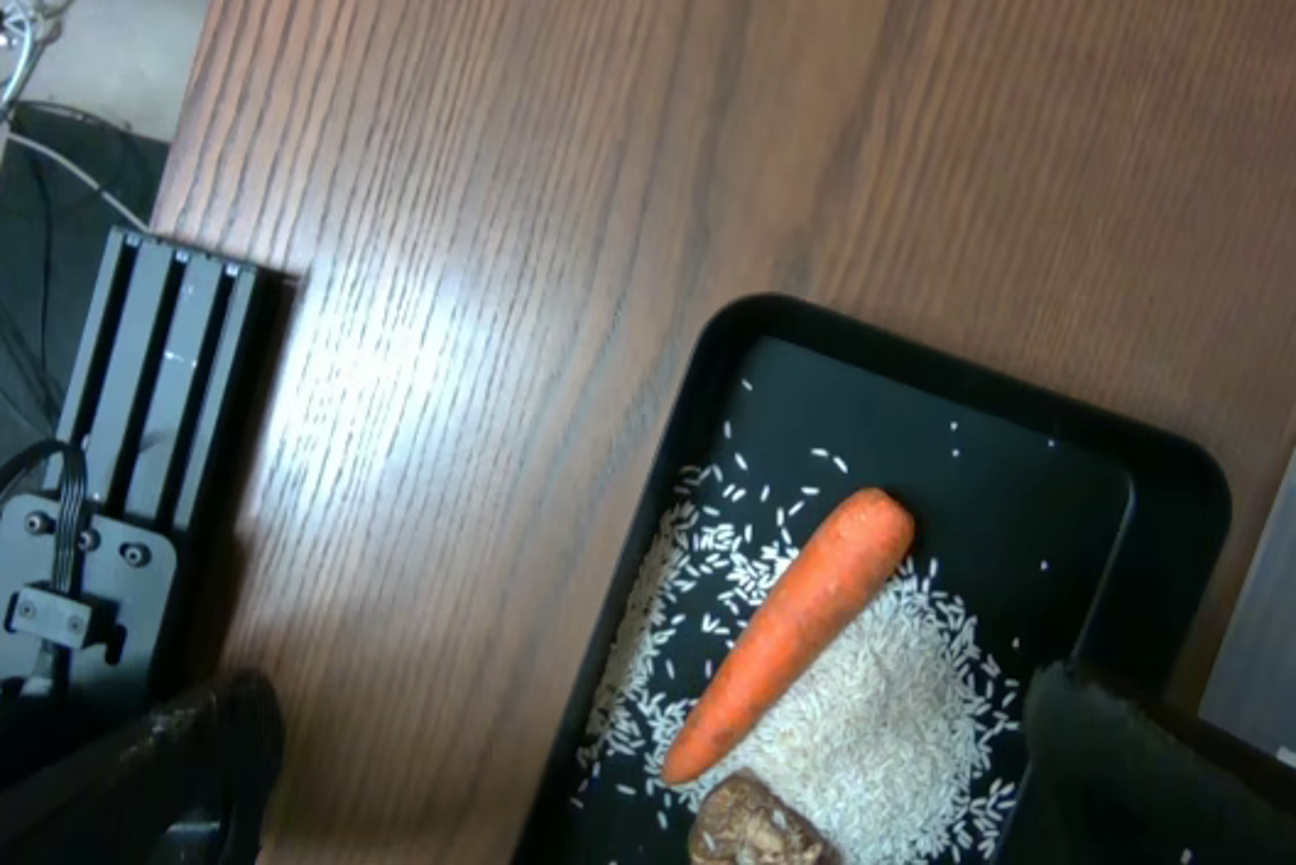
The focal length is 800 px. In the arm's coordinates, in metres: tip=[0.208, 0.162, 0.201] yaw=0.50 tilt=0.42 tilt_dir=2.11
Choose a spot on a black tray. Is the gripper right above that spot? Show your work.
Black tray: pixel (1037, 483)
Going straight down, the gripper lands at: (659, 498)
Offset right in the image ≈ 0.142 m
Offset up in the image ≈ 0.007 m
Image right, in the arm's axes = (cos(yaw), sin(yaw)) = (cos(0.50), sin(0.50)) = (0.878, 0.479)
Image up, in the arm's axes = (-sin(yaw), cos(yaw)) = (-0.479, 0.878)
Move = offset right · image right + offset up · image up = 0.142 · (0.878, 0.479) + 0.007 · (-0.479, 0.878) = (0.121, 0.074) m
New position = tip + move = (0.208, 0.162) + (0.121, 0.074) = (0.329, 0.236) m
Distance to move = √(0.121² + 0.074²) = 0.142 m
Lined up (within 0.02 m)? 0.142 ≥ 0.02, so no
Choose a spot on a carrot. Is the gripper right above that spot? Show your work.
Carrot: pixel (836, 574)
Going straight down, the gripper lands at: (659, 498)
Offset right in the image ≈ 0.062 m
Offset up in the image ≈ -0.024 m
Image right, in the arm's axes = (cos(yaw), sin(yaw)) = (cos(0.50), sin(0.50)) = (0.878, 0.479)
Image up, in the arm's axes = (-sin(yaw), cos(yaw)) = (-0.479, 0.878)
Move = offset right · image right + offset up · image up = 0.062 · (0.878, 0.479) + (-0.024) · (-0.479, 0.878) = (0.066, 0.009) m
New position = tip + move = (0.208, 0.162) + (0.066, 0.009) = (0.274, 0.171) m
Distance to move = √(0.066² + 0.009²) = 0.067 m
Lined up (within 0.02 m)? 0.067 ≥ 0.02, so no
